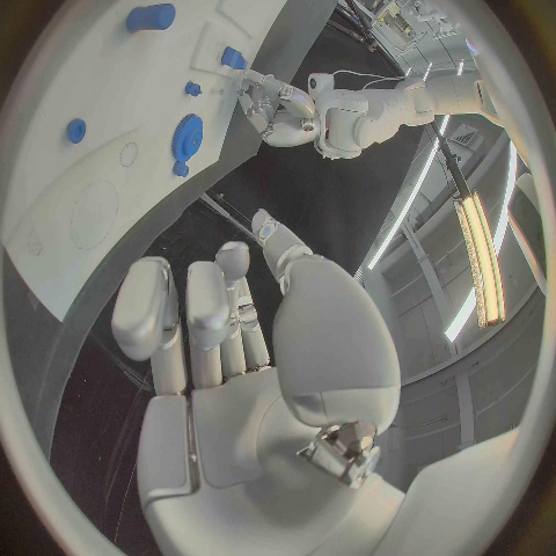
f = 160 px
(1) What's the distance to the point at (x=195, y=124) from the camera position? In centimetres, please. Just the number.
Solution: 16.5
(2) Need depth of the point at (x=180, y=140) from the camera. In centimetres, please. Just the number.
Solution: 15.9
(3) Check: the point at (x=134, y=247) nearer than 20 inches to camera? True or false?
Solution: true
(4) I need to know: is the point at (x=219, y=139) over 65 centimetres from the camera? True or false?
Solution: false
